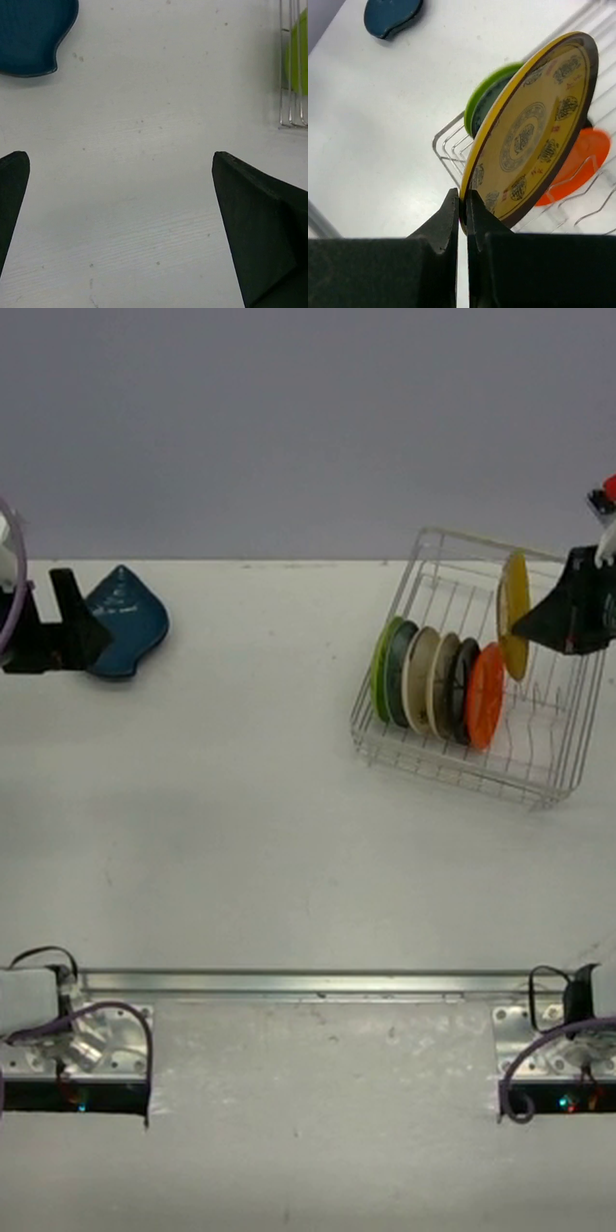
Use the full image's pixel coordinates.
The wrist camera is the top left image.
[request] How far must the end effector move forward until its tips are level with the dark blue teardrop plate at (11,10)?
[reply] I'd say 28.8 centimeters.
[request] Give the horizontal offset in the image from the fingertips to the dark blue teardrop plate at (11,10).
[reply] Approximately 15.1 centimeters to the left.
